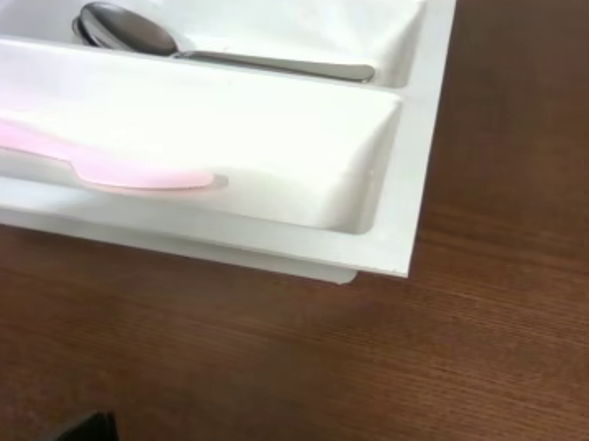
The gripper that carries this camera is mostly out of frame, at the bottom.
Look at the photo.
**Determine the left-right offset of the spoon near <119, 30> from the fingertips. Tell me briefly.**
15.8 cm to the left.

**The tray near <313, 145>: left or right of the hand? Tell me briefly.**
Left, I think.

**In the wrist camera, up or down from the end effector centerline, how far is the spoon near <119, 30>? Tell me briefly.**
It's 5.5 cm up.

